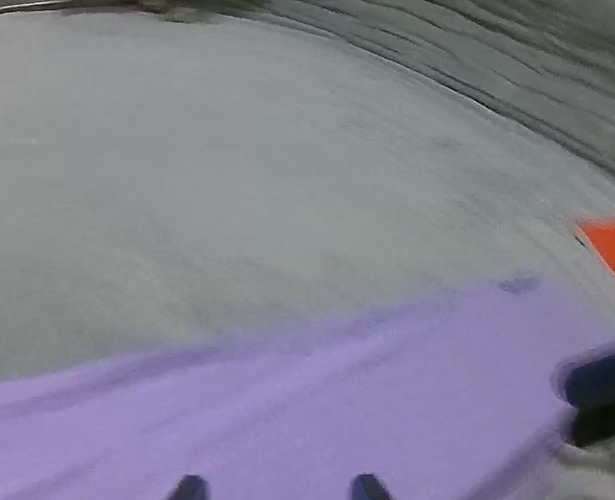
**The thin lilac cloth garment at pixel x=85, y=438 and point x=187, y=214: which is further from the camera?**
point x=187, y=214

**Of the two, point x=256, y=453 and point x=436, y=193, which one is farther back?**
point x=436, y=193

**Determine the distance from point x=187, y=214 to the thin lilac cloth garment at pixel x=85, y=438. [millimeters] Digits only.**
187

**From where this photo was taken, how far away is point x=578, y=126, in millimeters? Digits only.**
646

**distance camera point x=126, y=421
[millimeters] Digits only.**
212

